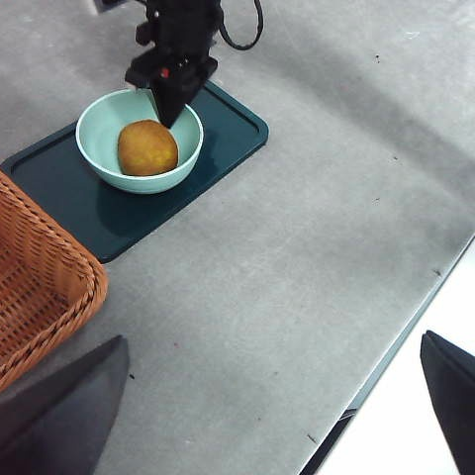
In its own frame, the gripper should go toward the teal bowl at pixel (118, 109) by 16.7 cm left and 3.2 cm up.
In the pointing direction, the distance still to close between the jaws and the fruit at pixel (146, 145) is 35.1 cm.
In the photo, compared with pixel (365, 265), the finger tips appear lower.
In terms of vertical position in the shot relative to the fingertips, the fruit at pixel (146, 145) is further up.
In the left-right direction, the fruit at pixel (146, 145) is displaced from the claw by 13.2 cm left.
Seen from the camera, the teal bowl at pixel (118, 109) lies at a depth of 47.3 cm.
